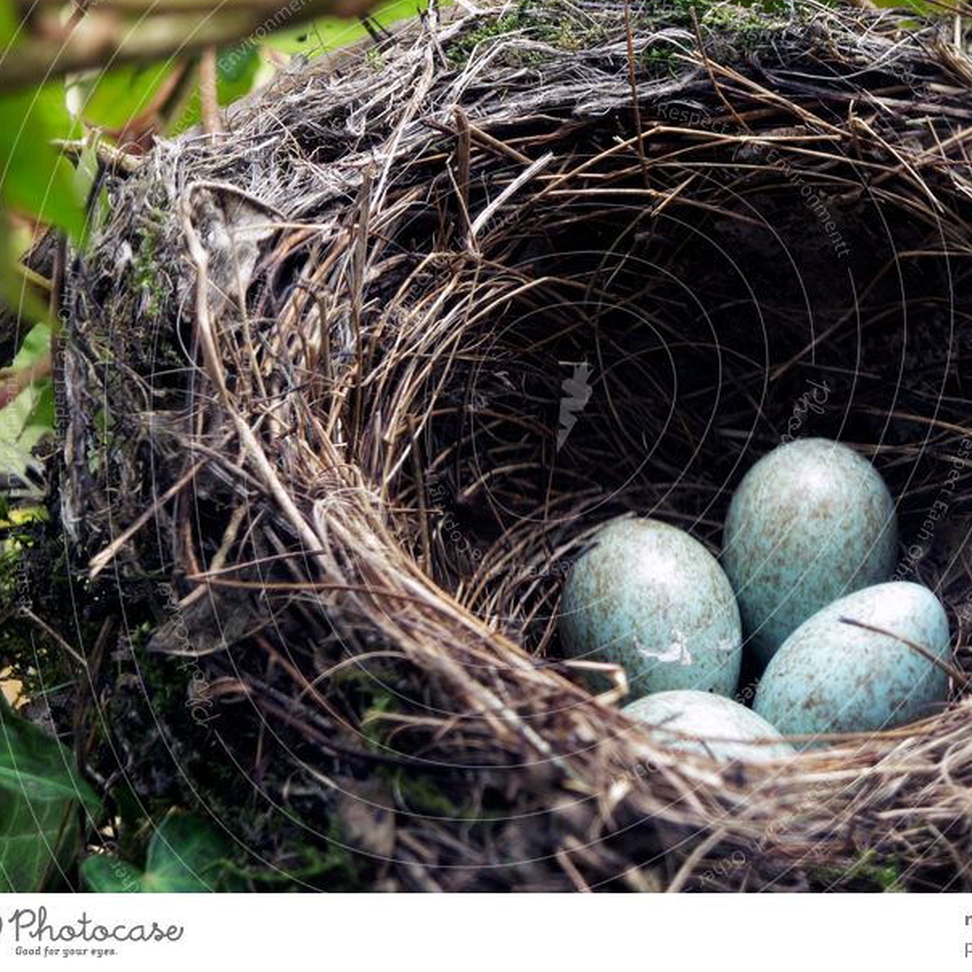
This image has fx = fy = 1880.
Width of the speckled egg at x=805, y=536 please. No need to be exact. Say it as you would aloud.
two centimetres

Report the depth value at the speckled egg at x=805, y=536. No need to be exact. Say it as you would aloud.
twenty-one centimetres

